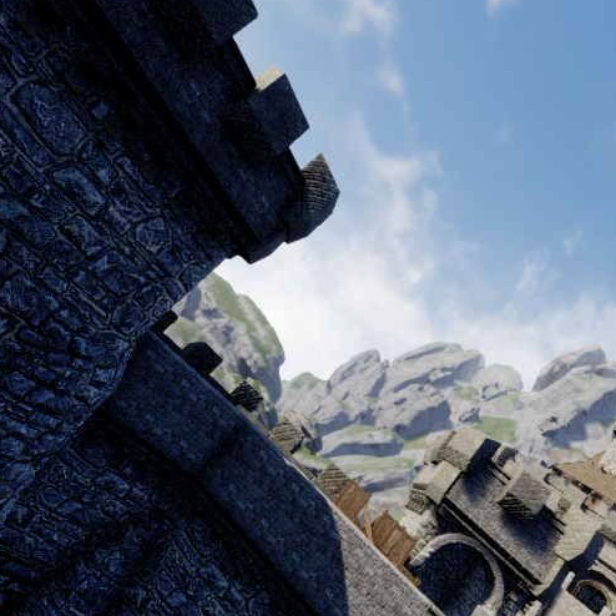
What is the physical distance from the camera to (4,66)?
7437 mm

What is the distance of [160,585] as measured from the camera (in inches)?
523

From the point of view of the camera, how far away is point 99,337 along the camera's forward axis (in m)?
9.91

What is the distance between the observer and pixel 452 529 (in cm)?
1675

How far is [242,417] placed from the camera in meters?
14.5

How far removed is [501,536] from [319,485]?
7875 mm

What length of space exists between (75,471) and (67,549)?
8.73ft

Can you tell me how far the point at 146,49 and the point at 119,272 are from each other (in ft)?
15.4

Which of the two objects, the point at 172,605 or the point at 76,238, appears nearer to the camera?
the point at 76,238

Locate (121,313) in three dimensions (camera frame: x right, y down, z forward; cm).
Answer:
(-458, 15, 1005)

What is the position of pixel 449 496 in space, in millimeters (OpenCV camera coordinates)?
(6159, 8206, 16811)

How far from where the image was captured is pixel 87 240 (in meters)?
9.09

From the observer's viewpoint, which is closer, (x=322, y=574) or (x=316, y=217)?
(x=316, y=217)

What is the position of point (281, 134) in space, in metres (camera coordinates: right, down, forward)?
(-0.63, -4.20, 9.83)

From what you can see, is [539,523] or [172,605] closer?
[172,605]

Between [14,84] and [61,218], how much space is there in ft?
8.00

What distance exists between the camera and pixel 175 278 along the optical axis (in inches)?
415

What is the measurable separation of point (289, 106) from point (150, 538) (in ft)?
46.5

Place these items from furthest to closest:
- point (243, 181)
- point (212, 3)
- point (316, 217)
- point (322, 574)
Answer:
point (322, 574) → point (316, 217) → point (243, 181) → point (212, 3)

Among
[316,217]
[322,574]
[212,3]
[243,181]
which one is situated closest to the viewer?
[212,3]

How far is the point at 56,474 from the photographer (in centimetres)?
1249

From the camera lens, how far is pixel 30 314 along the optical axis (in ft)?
29.3

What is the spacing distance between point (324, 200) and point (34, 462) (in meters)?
9.86
